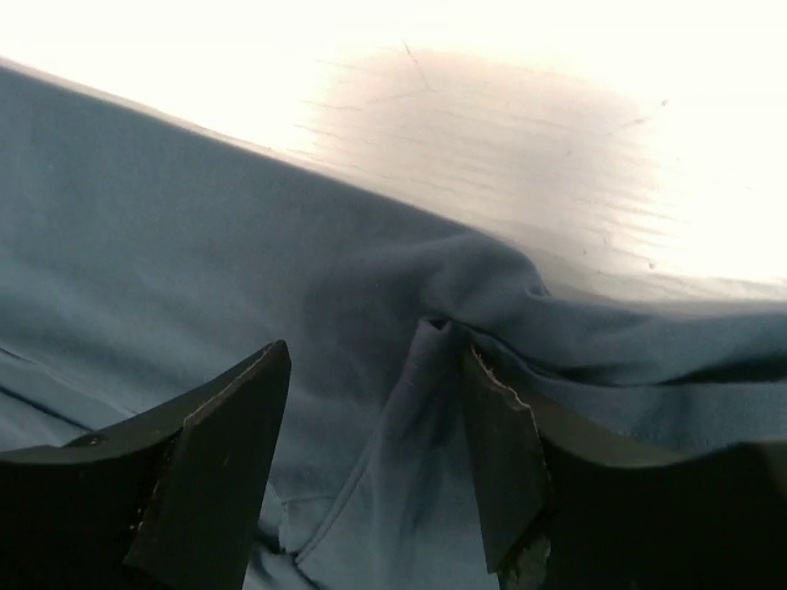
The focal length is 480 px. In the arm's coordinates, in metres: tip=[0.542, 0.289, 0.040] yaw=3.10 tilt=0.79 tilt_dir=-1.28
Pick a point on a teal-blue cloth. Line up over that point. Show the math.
Teal-blue cloth: pixel (165, 251)
Spot straight below the gripper: (378, 352)
Error right in the picture ≈ -0.083 m
Error up in the picture ≈ 0.030 m
Picture right, in the arm's axes = (cos(yaw), sin(yaw)) = (cos(3.10), sin(3.10)) = (-0.999, 0.042)
Picture up, in the arm's axes = (-sin(yaw), cos(yaw)) = (-0.042, -0.999)
Move = error right × picture right + error up × picture up = -0.083 × (-0.999, 0.042) + 0.030 × (-0.042, -0.999) = (0.082, -0.033) m
New position = tip + move = (0.542, 0.289) + (0.082, -0.033) = (0.624, 0.256) m
Distance to move = √(0.082² + (-0.033)²) = 0.088 m
Lined up before the move (within 0.02 m)? 0.088 ≥ 0.02, so no
